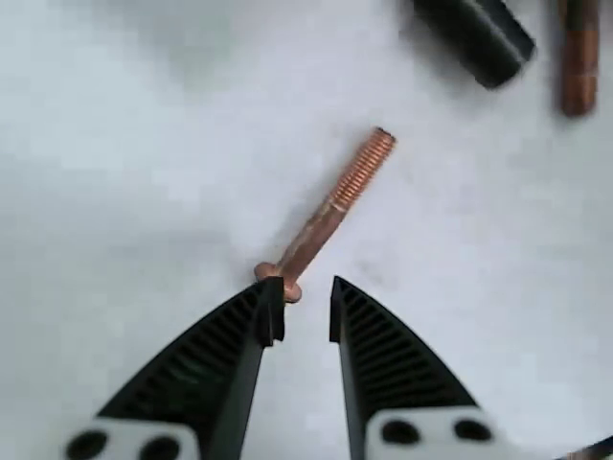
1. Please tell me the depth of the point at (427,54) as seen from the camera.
About 14.1 centimeters.
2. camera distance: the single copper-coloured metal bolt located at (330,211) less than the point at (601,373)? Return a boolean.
True
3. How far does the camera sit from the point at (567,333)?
19.6 centimeters or so.
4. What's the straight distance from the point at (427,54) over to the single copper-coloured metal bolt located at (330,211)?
Roughly 6.0 centimeters.
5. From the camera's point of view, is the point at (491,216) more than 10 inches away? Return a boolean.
False
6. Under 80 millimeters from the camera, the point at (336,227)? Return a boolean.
False
